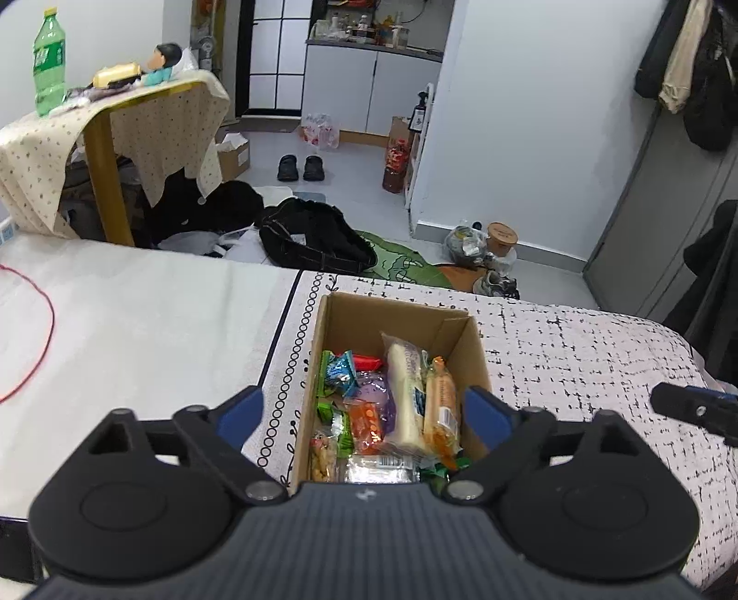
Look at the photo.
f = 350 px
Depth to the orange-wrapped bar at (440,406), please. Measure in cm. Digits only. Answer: 28.1
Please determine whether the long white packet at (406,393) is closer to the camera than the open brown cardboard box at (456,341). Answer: Yes
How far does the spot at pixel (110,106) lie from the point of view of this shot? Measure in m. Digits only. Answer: 0.350
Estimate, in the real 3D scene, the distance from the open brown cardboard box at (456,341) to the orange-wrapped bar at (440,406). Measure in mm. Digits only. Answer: 102
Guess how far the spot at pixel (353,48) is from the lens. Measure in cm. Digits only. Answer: 183.8
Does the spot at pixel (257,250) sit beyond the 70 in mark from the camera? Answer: No
